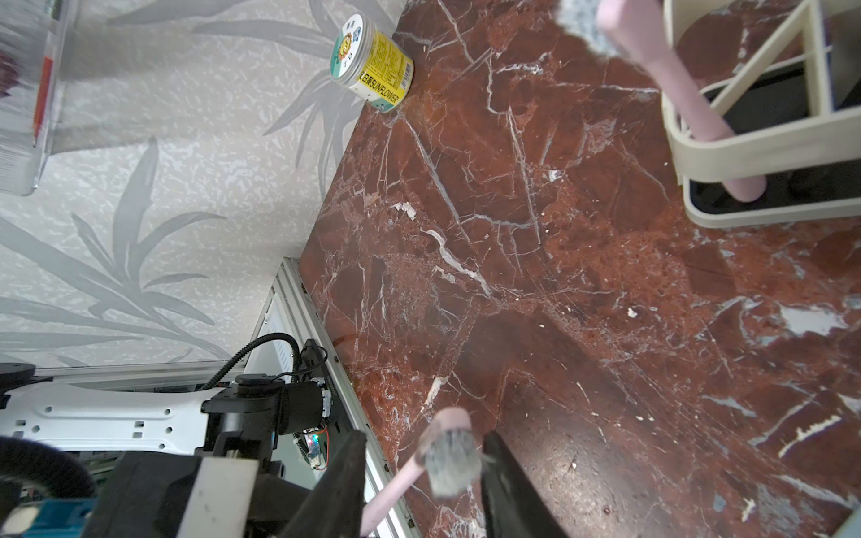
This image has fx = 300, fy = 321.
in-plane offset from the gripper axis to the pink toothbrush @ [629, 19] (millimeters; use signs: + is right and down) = (+46, -104)
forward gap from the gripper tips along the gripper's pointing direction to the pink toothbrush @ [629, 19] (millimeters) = 21
